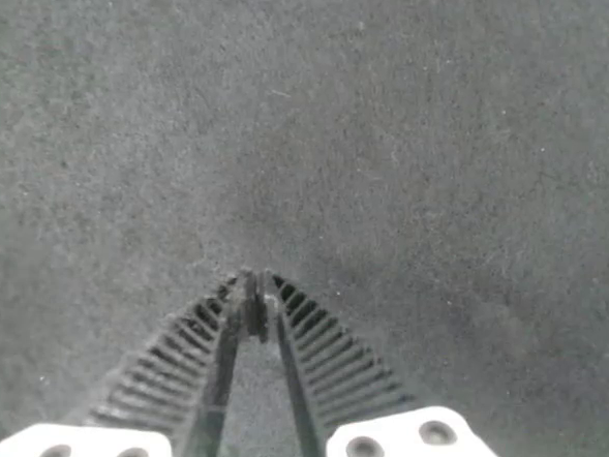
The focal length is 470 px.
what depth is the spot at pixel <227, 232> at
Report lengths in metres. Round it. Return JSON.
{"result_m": 0.14}

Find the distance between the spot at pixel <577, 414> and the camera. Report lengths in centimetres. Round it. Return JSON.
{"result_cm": 15}

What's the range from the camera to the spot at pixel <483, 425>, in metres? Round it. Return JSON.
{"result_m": 0.15}

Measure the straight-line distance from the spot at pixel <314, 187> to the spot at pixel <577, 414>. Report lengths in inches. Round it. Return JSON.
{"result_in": 4}

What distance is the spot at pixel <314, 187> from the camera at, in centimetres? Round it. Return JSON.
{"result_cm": 14}

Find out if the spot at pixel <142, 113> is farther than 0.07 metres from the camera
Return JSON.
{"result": true}

